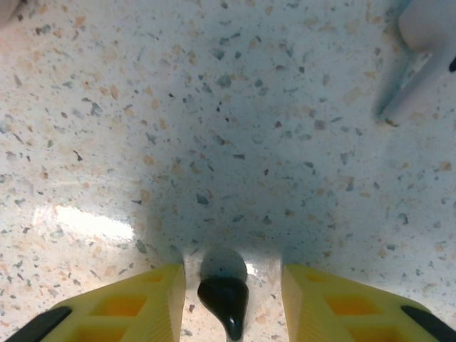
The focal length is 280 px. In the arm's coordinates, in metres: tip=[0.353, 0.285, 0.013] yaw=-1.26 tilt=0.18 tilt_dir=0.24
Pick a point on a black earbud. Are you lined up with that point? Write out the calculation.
Black earbud: pixel (224, 301)
Going straight down, the gripper lands at: (233, 277)
Offset right in the picture ≈ -0.003 m
Offset up in the picture ≈ -0.002 m
Picture right, in the arm's axes = (cos(yaw), sin(yaw)) = (cos(-1.26), sin(-1.26)) = (0.306, -0.952)
Picture up, in the arm's axes = (-sin(yaw), cos(yaw)) = (0.952, 0.306)
Move = offset right × picture right + offset up × picture up = -0.003 × (0.306, -0.952) + (-0.002) × (0.952, 0.306) = (-0.003, 0.002) m
Goal = tip + move = (0.353, 0.285) + (-0.003, 0.002) = (0.350, 0.287) m
Distance to move = √((-0.003)² + 0.002²) = 0.004 m
Lined up (within 0.02 m)? 0.004 < 0.02, so yes
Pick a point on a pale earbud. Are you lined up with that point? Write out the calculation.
Pale earbud: pixel (432, 27)
Going straight down, the gripper lands at: (233, 277)
Offset right in the picture ≈ 0.046 m
Offset up in the picture ≈ 0.074 m
Picture right, in the arm's axes = (cos(yaw), sin(yaw)) = (cos(-1.26), sin(-1.26)) = (0.306, -0.952)
Picture up, in the arm's axes = (-sin(yaw), cos(yaw)) = (0.952, 0.306)
Move = offset right × picture right + offset up × picture up = 0.046 × (0.306, -0.952) + 0.074 × (0.952, 0.306) = (0.085, -0.021) m
Goal = tip + move = (0.353, 0.285) + (0.085, -0.021) = (0.438, 0.264) m
Distance to move = √(0.085² + (-0.021)²) = 0.088 m
Lined up (within 0.02 m)? 0.088 ≥ 0.02, so no
